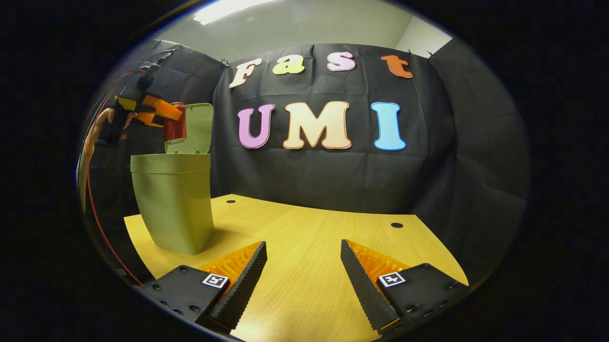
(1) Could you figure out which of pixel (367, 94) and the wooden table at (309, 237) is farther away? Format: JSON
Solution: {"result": "pixel (367, 94)"}
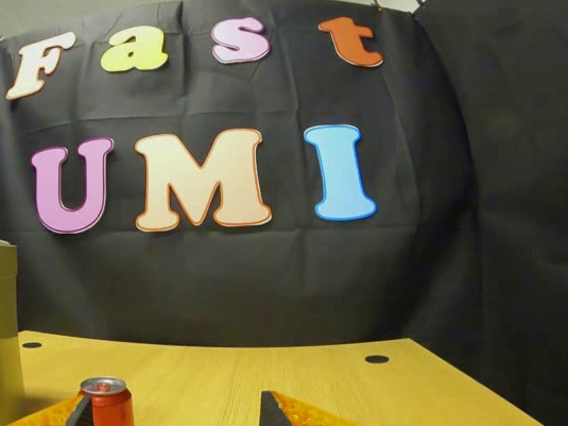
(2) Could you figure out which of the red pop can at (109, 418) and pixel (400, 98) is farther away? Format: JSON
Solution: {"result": "pixel (400, 98)"}
